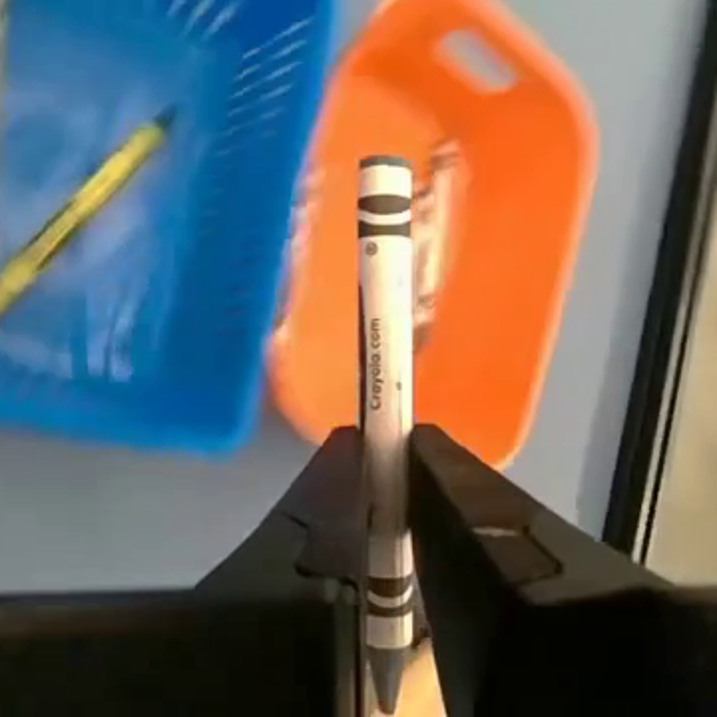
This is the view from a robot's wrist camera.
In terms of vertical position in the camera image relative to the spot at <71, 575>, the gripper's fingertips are further up.
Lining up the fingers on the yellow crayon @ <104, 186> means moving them 8 cm to the left and 4 cm up.
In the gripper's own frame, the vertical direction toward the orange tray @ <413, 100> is up.
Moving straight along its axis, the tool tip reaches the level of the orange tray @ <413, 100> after 19 cm.
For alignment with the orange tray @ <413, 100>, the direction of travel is right.
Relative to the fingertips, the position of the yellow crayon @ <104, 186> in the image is higher.
